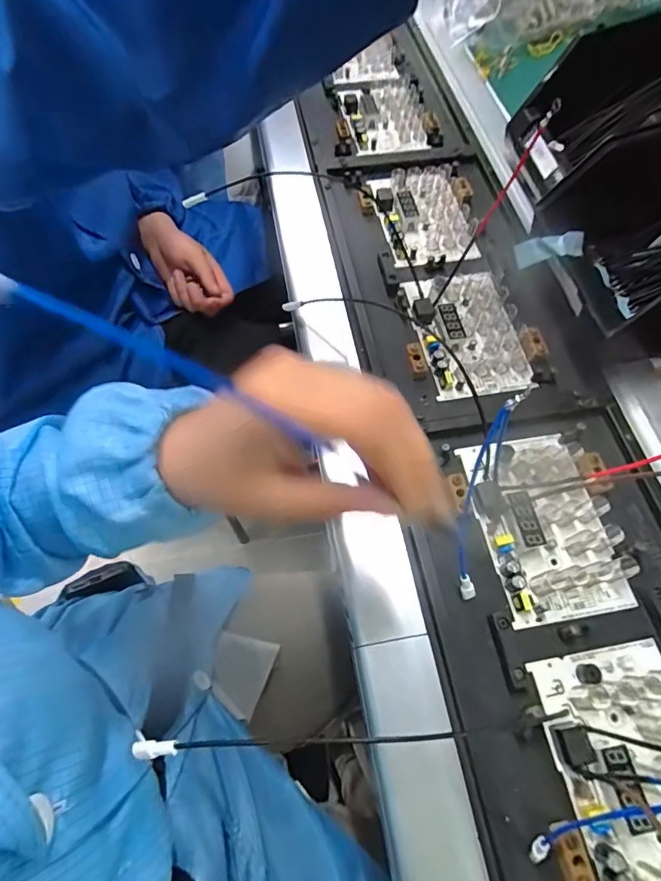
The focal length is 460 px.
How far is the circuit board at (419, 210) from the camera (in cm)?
49.0
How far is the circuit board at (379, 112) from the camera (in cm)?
57.6
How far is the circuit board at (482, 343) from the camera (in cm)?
41.9
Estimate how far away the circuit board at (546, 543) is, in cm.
33.7
